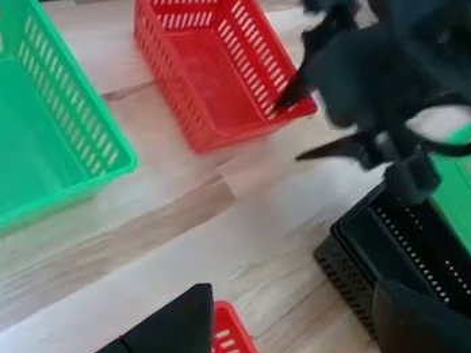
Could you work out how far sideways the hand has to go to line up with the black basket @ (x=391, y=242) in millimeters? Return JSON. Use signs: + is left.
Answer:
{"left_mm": -127}
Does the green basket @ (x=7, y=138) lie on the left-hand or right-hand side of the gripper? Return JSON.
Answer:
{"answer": "left"}
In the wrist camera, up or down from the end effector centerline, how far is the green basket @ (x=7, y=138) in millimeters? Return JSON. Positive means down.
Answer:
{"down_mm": -9}
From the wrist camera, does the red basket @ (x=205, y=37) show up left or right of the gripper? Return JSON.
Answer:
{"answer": "left"}
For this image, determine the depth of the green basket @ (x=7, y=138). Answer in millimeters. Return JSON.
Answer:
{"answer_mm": 304}
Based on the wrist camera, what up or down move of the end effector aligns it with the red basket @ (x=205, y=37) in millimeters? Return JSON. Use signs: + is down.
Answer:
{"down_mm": -84}
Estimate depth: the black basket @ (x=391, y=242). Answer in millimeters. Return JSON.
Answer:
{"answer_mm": 437}
